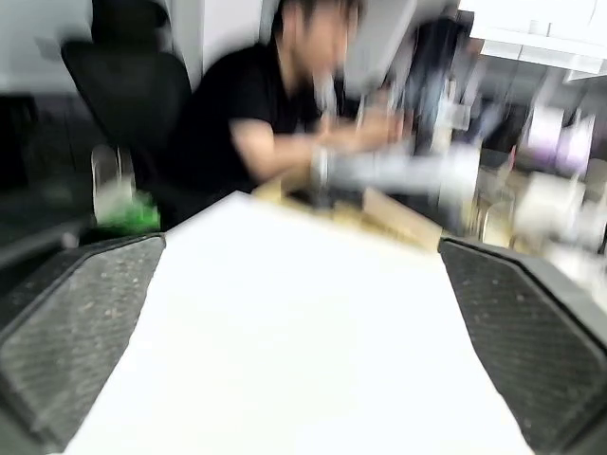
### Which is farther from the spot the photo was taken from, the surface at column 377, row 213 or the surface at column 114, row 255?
surface at column 377, row 213

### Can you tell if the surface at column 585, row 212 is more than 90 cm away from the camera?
no

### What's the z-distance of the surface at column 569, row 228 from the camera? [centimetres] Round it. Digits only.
40

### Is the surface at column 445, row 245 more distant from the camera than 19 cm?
no

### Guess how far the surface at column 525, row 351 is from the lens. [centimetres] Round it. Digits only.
6

